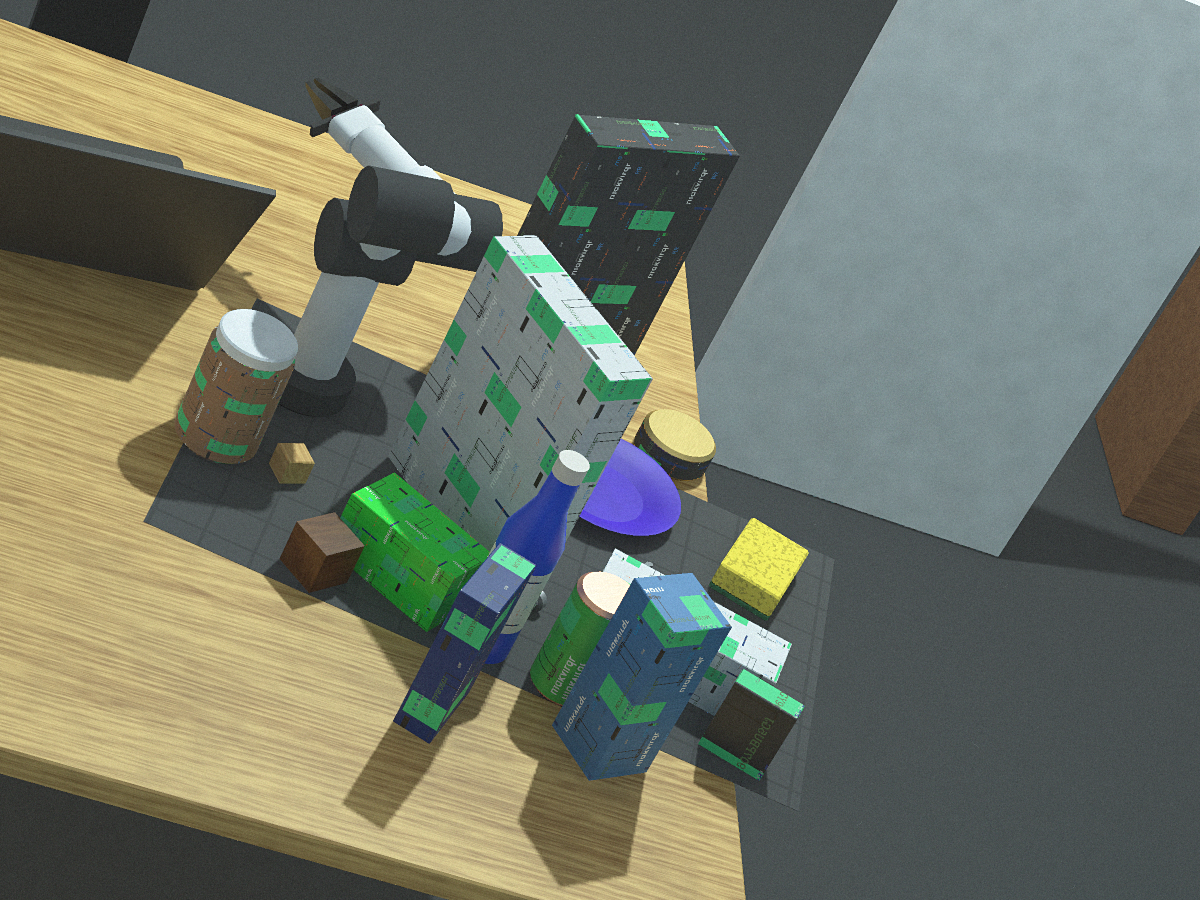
Say the depth of the can @ (576, 634). [feet]
=> 8.8 ft
Estimate the distance between the camera and the box @ (628, 210). [feet]
=> 10.0 ft
Pixel (640, 294) or the jar @ (236, 386): which one is farther away from the camera?
=> Pixel (640, 294)
